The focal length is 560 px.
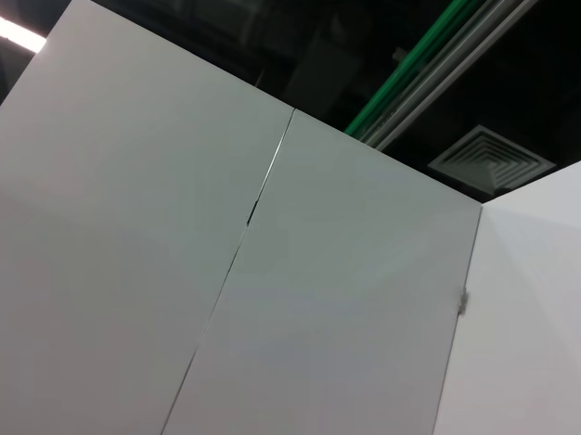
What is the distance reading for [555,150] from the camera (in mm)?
2992

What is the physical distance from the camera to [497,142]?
307.2 centimetres

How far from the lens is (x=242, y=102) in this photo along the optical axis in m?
0.925

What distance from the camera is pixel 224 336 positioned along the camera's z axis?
823 mm

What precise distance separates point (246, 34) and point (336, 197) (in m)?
1.998

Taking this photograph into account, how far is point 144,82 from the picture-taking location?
2.868 ft

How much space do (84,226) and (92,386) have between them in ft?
0.710

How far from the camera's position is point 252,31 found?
8.872 ft

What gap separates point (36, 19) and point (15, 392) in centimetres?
274.4

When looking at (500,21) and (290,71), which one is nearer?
(500,21)

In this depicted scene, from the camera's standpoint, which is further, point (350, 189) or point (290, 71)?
point (290, 71)

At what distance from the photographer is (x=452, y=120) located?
9.810ft

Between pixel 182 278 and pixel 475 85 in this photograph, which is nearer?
pixel 182 278

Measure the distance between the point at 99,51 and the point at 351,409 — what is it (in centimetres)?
66.6

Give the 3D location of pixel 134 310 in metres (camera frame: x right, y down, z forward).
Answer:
(-0.218, 0.130, 0.791)

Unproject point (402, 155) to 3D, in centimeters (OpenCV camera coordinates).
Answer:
(66.1, -36.8, 331.8)

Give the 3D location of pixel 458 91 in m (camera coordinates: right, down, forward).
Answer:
(0.828, -0.621, 2.773)

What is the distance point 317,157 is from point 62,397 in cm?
52.4

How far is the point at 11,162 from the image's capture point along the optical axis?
781 millimetres

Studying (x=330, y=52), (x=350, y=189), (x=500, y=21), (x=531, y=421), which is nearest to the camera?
(x=531, y=421)

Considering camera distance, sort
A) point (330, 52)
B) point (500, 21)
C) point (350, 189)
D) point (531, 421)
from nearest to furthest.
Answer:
point (531, 421)
point (350, 189)
point (500, 21)
point (330, 52)

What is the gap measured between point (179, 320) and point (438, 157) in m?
2.757

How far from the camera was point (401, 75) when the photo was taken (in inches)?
101.79
